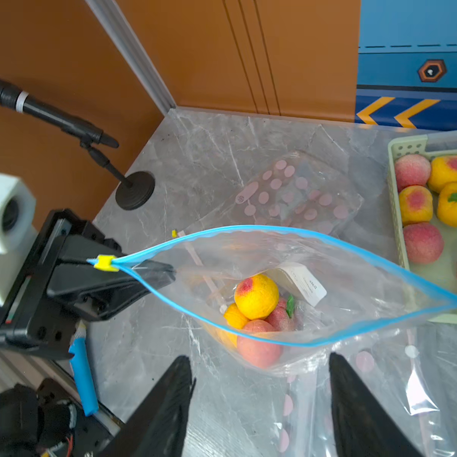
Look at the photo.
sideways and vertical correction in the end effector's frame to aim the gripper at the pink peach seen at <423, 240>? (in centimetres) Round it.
Right 25cm / down 11cm.

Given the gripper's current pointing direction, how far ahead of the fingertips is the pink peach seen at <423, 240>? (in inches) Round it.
Roughly 11in.

